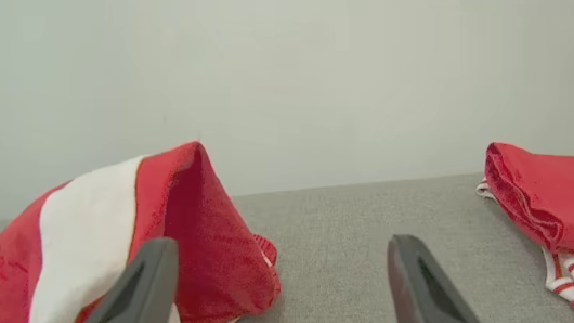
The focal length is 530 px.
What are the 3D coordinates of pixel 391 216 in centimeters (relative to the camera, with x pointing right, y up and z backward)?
(7.8, -4.1, -39.3)

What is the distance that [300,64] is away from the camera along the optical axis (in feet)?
1.99

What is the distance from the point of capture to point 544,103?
1.991 ft

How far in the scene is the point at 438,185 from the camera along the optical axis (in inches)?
17.55

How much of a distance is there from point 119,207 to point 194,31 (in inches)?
17.06

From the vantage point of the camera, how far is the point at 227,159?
0.65 meters

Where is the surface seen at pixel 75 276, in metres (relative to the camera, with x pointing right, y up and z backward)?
(-0.072, -0.040, -0.181)

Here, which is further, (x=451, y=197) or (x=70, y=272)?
(x=451, y=197)

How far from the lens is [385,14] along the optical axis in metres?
0.58

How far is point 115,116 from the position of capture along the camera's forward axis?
0.64 m

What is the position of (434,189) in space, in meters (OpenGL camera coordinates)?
(0.122, -0.023, -0.437)

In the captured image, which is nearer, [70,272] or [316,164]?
[70,272]

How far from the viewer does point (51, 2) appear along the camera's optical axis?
1.949 ft

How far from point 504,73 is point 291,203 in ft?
1.03

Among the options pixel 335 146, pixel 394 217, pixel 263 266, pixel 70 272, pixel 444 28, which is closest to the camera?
pixel 70 272

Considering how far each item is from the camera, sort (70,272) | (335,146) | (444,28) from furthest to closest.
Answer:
(335,146) > (444,28) > (70,272)

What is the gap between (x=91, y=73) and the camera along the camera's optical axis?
2.029 feet

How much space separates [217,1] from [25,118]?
0.27 m

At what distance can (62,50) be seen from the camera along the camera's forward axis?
61.1 centimetres

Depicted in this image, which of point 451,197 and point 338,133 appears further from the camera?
point 338,133

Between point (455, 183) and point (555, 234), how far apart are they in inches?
6.28

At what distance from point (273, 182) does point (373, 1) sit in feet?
0.78

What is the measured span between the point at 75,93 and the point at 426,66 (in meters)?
0.40
